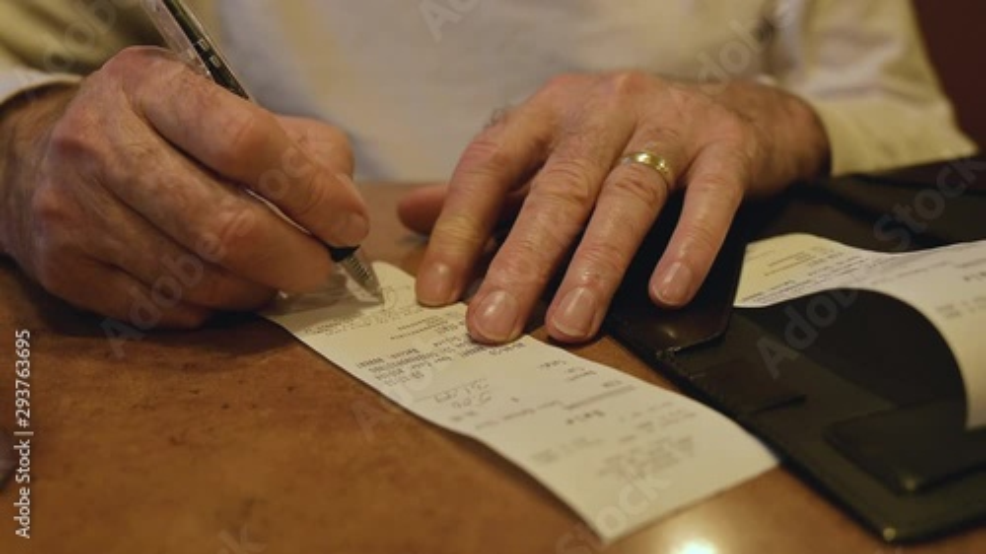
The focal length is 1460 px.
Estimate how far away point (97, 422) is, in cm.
42.7
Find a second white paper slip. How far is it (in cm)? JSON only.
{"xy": [533, 403], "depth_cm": 42.0}
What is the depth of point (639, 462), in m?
0.390
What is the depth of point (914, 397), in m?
0.412
